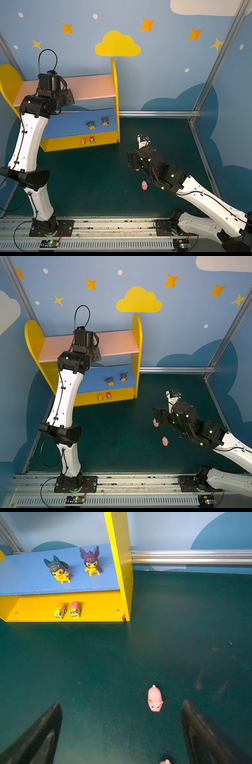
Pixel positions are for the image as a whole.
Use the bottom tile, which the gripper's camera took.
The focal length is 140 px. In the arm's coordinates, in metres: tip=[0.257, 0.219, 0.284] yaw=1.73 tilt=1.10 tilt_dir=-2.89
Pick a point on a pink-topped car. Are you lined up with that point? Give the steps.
Pink-topped car: at (76, 609)
Where the gripper would land if it went straight down: (140, 730)
Error right in the picture ≈ -0.190 m
Error up in the picture ≈ 0.327 m
Picture right, in the arm's axes = (cos(yaw), sin(yaw)) = (cos(1.73), sin(1.73)) = (-0.159, 0.987)
Picture up, in the arm's axes = (-sin(yaw), cos(yaw)) = (-0.987, -0.159)
Move = error right × picture right + error up × picture up = -0.190 × (-0.159, 0.987) + 0.327 × (-0.987, -0.159) = (-0.293, -0.240) m
Goal = tip + move = (0.257, 0.219) + (-0.293, -0.240) = (-0.036, -0.021) m
Length of the move = √((-0.293)² + (-0.240)²) = 0.379 m
Lined up (within 0.02 m)? 0.379 ≥ 0.02, so no
